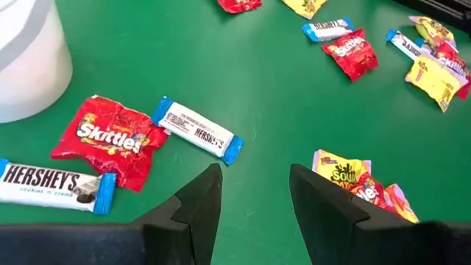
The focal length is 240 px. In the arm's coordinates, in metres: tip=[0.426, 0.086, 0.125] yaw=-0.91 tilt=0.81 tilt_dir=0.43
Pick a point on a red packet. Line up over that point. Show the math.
Red packet: at (110, 140)
Where the gripper would land: (215, 211)
Error right in the picture ~ -0.100 m
Error up in the picture ~ 0.057 m
Picture right, in the arm's axes = (cos(yaw), sin(yaw)) = (cos(-0.91), sin(-0.91)) = (0.614, -0.790)
Picture up, in the arm's axes = (-sin(yaw), cos(yaw)) = (0.790, 0.614)
Move = error right * picture right + error up * picture up = -0.100 * (0.614, -0.790) + 0.057 * (0.790, 0.614) = (-0.016, 0.114) m
Goal = tip + move = (0.426, 0.086) + (-0.016, 0.114) = (0.410, 0.200) m
Distance to move = sqrt((-0.016)**2 + 0.114**2) = 0.115 m
Already lined up (within 0.02 m)? 0.115 >= 0.02, so no
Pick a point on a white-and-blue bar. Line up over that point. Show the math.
White-and-blue bar: at (197, 131)
Where the gripper would land: (215, 211)
Error right in the picture ~ -0.024 m
Error up in the picture ~ 0.075 m
Picture right, in the arm's axes = (cos(yaw), sin(yaw)) = (cos(-0.91), sin(-0.91)) = (0.614, -0.790)
Picture up, in the arm's axes = (-sin(yaw), cos(yaw)) = (0.790, 0.614)
Move = error right * picture right + error up * picture up = -0.024 * (0.614, -0.790) + 0.075 * (0.790, 0.614) = (0.045, 0.065) m
Goal = tip + move = (0.426, 0.086) + (0.045, 0.065) = (0.471, 0.151) m
Distance to move = sqrt(0.045**2 + 0.065**2) = 0.079 m
Already lined up (within 0.02 m)? 0.079 >= 0.02, so no
